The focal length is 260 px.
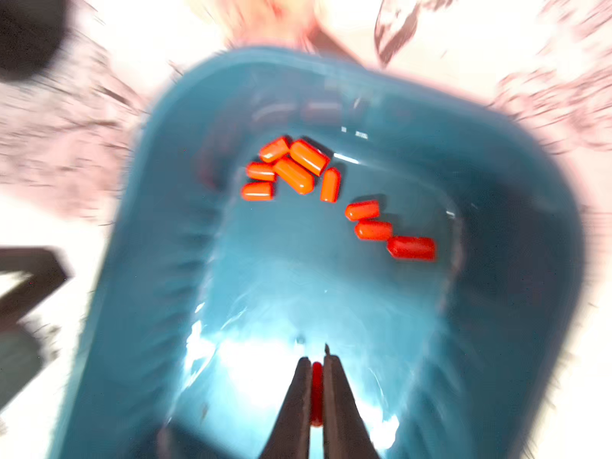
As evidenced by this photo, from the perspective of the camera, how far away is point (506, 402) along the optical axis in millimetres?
88

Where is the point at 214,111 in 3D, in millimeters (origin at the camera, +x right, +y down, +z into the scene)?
(-41, -50, 118)

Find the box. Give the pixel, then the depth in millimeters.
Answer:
[513,198], 95 millimeters

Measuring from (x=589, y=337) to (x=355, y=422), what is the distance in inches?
6.02

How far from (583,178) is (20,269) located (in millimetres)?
265

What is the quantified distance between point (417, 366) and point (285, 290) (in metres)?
0.09

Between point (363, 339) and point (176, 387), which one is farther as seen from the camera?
point (176, 387)

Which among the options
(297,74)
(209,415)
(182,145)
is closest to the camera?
(297,74)

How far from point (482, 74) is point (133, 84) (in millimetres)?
222

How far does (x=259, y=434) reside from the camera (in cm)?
16.5

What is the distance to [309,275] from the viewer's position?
0.512 feet

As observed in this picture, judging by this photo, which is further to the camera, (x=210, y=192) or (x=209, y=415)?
(x=209, y=415)

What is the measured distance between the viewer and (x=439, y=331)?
0.458 feet

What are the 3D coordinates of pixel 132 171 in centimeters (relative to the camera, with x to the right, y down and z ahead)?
(-6.8, -2.1, 10.5)

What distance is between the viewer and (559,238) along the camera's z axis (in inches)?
3.11

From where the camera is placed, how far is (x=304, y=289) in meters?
0.16

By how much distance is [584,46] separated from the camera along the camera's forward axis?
12.8cm

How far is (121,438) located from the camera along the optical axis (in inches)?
5.76
